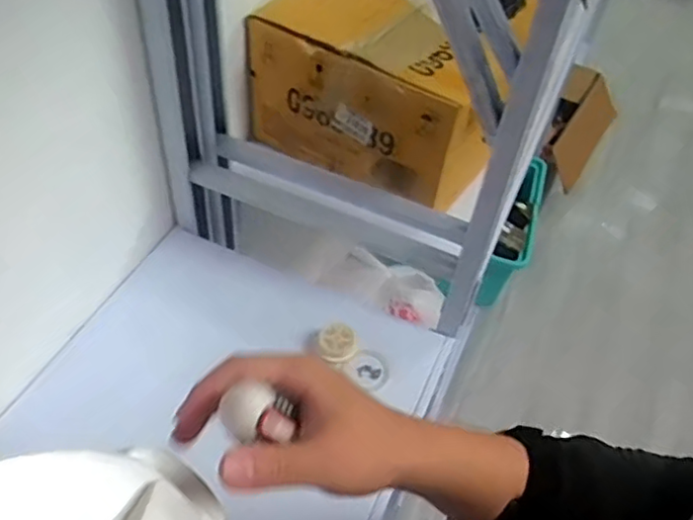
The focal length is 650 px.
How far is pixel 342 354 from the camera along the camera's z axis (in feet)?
2.523

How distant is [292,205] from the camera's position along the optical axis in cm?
83.0

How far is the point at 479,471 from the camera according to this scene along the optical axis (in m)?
0.398

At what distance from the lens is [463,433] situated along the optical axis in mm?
417

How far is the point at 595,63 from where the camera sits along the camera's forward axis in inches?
98.75

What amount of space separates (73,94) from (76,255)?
0.190m

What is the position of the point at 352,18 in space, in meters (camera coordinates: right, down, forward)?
(0.009, -0.358, 0.957)

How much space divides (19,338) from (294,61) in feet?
1.640

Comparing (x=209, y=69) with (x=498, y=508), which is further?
(x=209, y=69)

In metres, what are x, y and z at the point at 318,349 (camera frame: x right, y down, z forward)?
(-0.033, 0.107, 0.774)

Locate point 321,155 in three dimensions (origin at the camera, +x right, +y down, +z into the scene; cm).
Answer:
(-3.8, -16.0, 99.3)

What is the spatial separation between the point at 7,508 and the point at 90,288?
1.698ft

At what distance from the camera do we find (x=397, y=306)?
1.663 meters

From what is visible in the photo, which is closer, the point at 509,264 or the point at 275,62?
the point at 275,62

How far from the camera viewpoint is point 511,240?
5.948 ft

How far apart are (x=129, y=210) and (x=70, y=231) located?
0.240 ft

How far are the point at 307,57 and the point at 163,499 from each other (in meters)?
0.679

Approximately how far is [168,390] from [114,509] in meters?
0.498

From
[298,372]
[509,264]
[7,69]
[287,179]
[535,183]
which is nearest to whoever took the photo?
[298,372]

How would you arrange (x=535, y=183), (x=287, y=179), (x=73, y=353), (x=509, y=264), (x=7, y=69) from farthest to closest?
(x=535, y=183) → (x=509, y=264) → (x=287, y=179) → (x=73, y=353) → (x=7, y=69)

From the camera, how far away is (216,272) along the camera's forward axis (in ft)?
2.834

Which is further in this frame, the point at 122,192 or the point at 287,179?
the point at 287,179

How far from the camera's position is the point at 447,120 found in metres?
0.817
